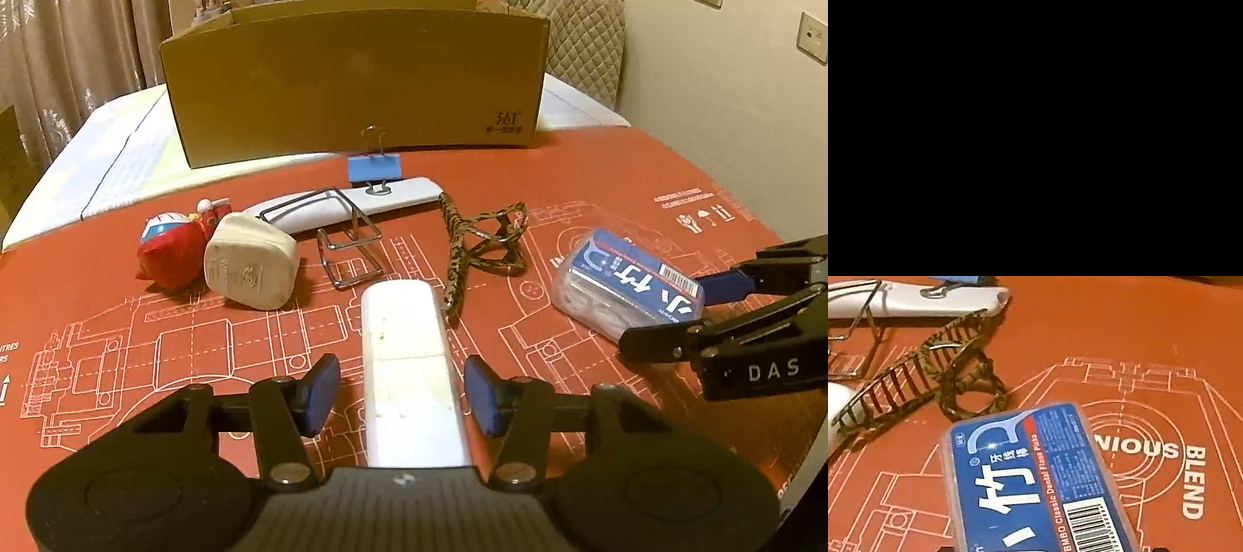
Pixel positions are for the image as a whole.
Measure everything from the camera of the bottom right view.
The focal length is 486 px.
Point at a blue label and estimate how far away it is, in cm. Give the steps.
Position in the image: (1046, 512)
Edges: (962, 519), (1105, 485)
Size in pixels = sqrt((1105 - 962)^2 + (519 - 485)^2) = 147 px
Physical size: about 4.3 cm
Depth = focal length * physical size / size in pixels = 486 * 4.3 / 147 = 14.2 cm
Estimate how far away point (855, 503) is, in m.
0.201
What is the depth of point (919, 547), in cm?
18.4
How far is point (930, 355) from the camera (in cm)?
24.4
